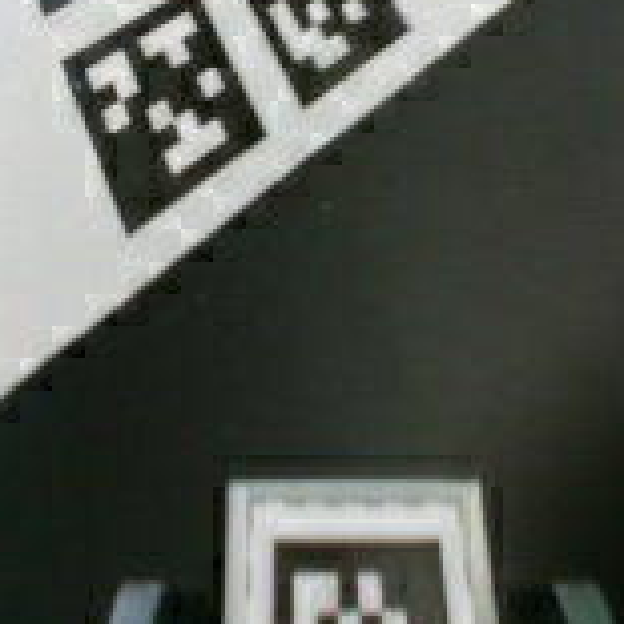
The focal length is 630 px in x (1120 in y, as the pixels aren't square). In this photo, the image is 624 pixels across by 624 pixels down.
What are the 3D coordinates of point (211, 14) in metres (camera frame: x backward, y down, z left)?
(-0.219, -0.058, 0.035)

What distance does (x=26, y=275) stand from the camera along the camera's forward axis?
0.176 meters

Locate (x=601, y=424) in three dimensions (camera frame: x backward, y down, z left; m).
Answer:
(-0.179, 0.018, -0.081)

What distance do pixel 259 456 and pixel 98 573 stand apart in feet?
0.136

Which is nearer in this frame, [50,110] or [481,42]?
[50,110]

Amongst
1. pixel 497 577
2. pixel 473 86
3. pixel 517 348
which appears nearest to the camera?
pixel 497 577

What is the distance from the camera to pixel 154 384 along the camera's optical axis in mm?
169

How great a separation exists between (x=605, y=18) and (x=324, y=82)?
0.112m

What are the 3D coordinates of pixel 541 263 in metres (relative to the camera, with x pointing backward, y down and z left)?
(-0.196, -0.008, -0.071)

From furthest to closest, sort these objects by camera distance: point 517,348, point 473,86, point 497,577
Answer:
point 473,86, point 517,348, point 497,577

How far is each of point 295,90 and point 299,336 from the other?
5.6 cm

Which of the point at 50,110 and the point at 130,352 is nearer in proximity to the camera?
the point at 130,352

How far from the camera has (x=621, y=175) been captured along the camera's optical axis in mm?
213

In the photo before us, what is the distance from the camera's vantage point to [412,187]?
0.201 metres

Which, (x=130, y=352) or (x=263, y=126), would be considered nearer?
(x=130, y=352)

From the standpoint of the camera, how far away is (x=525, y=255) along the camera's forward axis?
19.7cm

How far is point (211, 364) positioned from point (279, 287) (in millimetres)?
24

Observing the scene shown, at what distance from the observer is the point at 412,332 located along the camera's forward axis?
183 millimetres

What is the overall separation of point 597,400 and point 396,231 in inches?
2.50

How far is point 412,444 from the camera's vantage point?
171 millimetres

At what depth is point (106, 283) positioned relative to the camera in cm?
17.8

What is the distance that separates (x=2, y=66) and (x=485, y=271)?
0.155 m

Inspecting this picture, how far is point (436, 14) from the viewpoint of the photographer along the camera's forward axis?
23.1 centimetres
